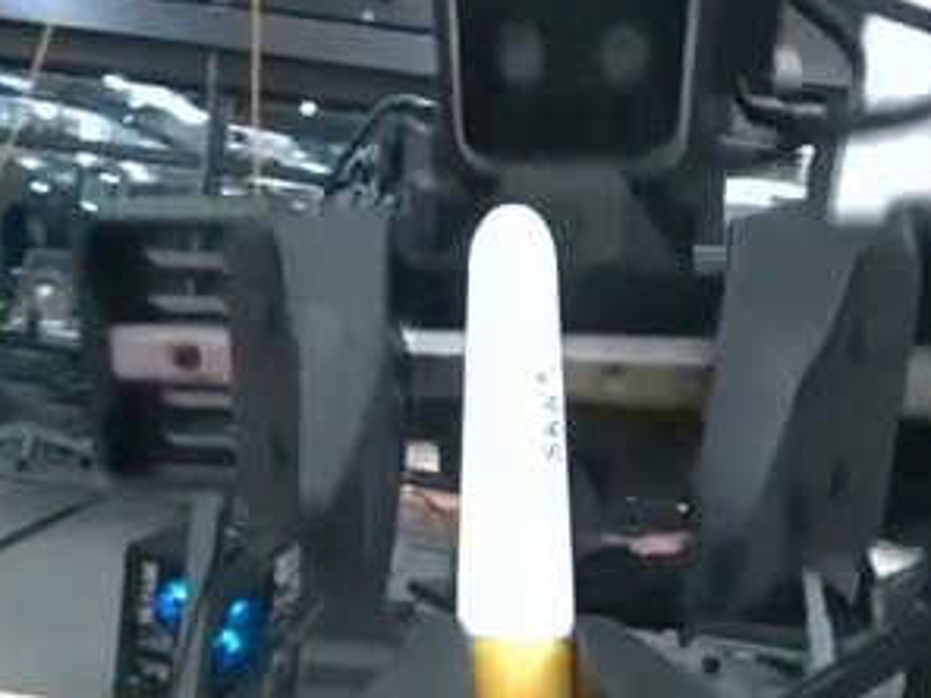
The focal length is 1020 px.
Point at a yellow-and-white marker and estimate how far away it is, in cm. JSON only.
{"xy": [511, 674], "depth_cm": 9.5}
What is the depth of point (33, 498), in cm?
460.7
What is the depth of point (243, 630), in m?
2.414
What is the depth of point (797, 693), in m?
0.602
